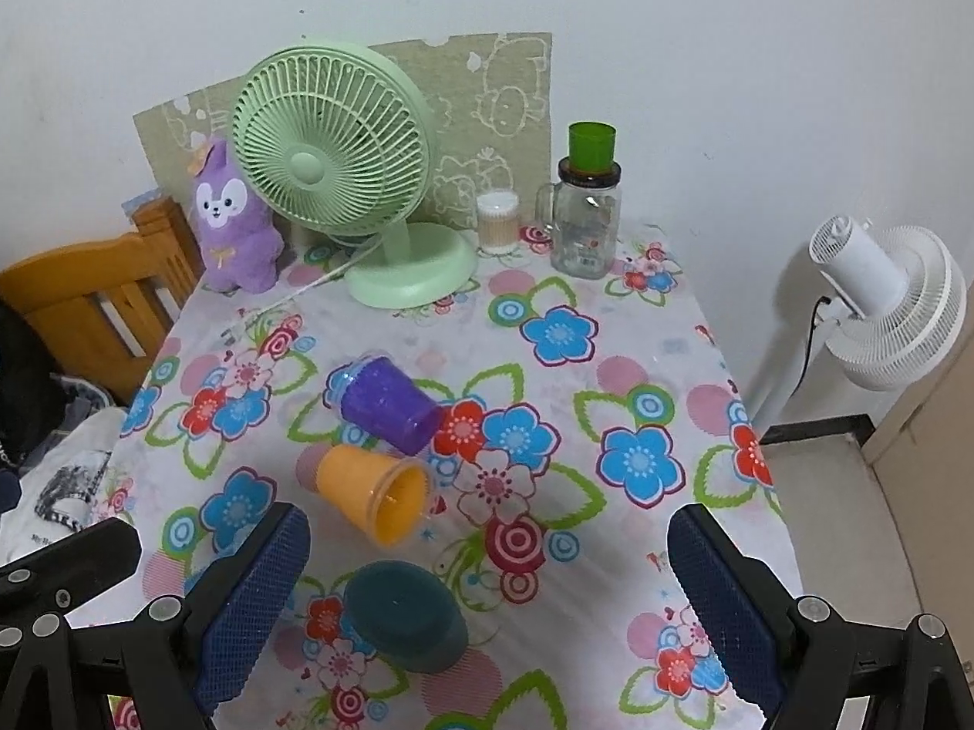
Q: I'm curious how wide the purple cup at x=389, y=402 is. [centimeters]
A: approximately 5.9 centimeters
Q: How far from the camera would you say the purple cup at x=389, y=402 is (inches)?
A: approximately 15.6 inches
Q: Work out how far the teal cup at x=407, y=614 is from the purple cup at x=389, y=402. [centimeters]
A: approximately 20.0 centimeters
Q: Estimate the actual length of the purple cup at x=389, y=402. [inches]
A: approximately 3.4 inches
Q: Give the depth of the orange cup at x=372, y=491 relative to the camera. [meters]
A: approximately 0.326 meters
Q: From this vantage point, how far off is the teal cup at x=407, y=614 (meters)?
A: approximately 0.233 meters
